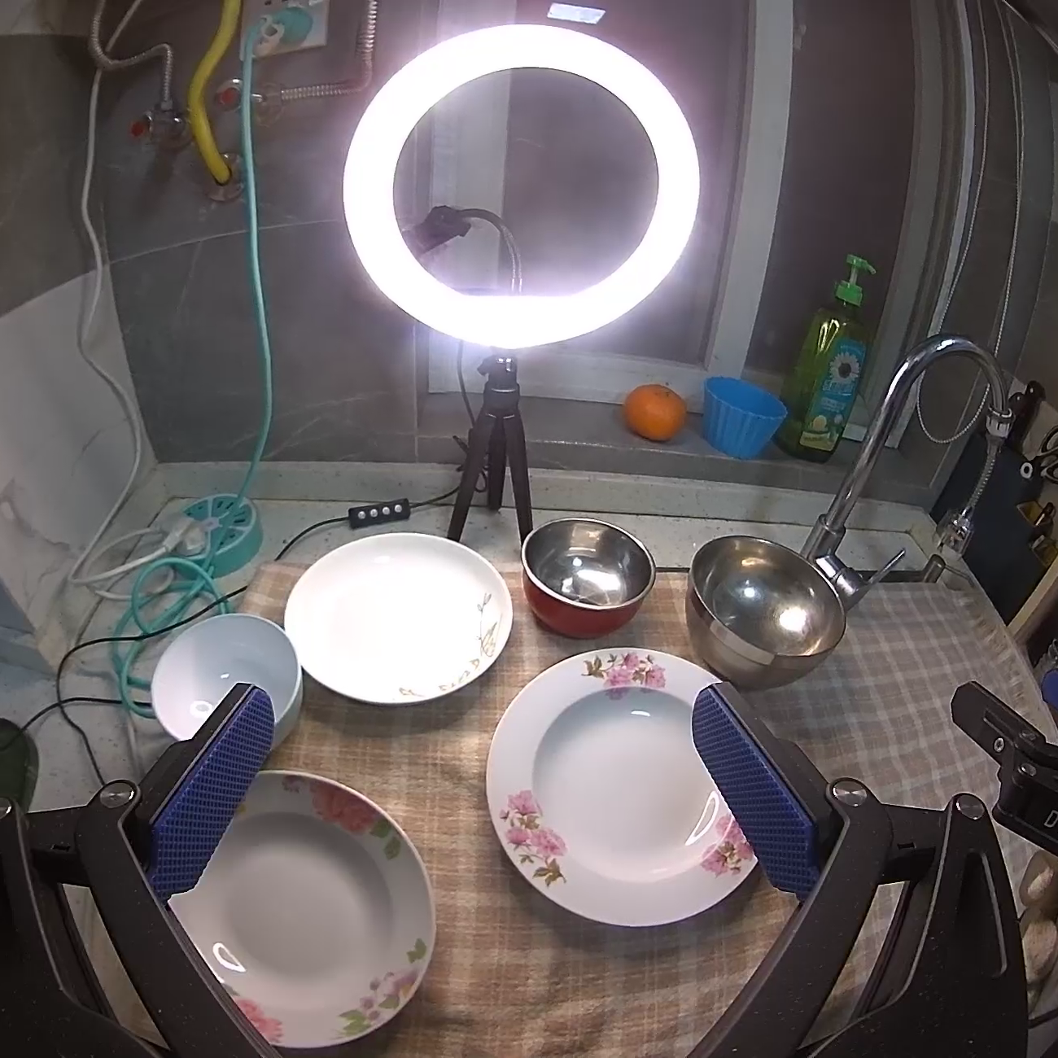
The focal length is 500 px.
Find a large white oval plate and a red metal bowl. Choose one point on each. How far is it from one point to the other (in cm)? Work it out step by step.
Large white oval plate: at (395, 618), depth ≈ 41.1 cm
Red metal bowl: at (585, 574), depth ≈ 43.8 cm
Gap in the image plane ≈ 16.8 cm
Depth gap = 43.8 - 41.1 = 2.7 cm
Distance = √(gap in the image plane² + depth gap²) = √(16.8² + 2.7²) = 17.0 cm
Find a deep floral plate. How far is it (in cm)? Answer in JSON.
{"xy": [608, 810], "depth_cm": 28.8}
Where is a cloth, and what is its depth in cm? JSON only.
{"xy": [893, 674], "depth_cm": 36.9}
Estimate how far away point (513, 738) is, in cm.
30.8
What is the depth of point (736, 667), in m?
0.33
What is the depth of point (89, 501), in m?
0.42
